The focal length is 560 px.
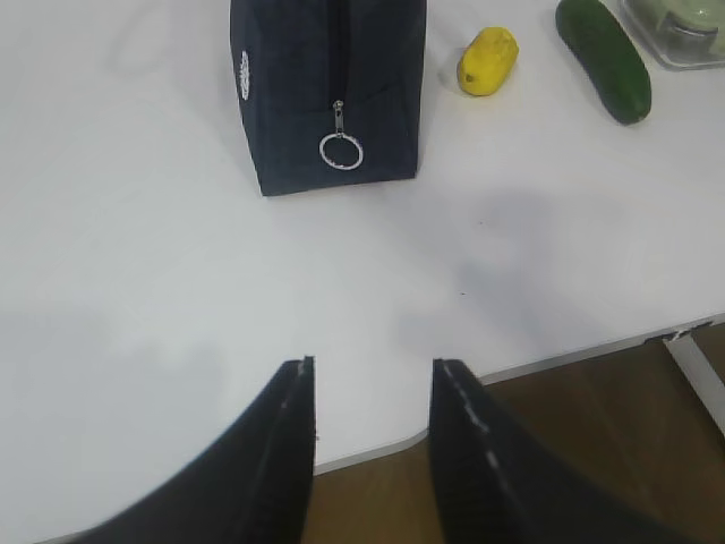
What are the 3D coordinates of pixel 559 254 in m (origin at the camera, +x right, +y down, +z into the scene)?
(0.139, 0.001, 0.395)

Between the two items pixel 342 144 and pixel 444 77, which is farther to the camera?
pixel 444 77

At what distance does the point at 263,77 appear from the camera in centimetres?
34.7

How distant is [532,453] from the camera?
8.1 cm

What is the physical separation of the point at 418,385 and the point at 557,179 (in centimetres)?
20.4

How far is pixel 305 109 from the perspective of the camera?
1.158 feet

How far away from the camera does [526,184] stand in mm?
434

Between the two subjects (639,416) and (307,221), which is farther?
(639,416)

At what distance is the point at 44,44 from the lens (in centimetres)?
55.5

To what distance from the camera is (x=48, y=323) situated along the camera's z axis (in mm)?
375

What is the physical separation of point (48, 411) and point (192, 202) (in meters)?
0.174

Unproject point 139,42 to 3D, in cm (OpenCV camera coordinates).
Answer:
(-21.9, -20.8, 55.4)

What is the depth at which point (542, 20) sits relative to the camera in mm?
556

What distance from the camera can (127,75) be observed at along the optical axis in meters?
0.524

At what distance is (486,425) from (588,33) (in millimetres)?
501

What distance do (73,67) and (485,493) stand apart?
1.908 feet

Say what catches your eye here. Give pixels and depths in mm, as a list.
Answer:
- navy lunch bag [329, 67]: 334 mm
- dark green cucumber [607, 58]: 478 mm
- yellow lemon [488, 60]: 468 mm
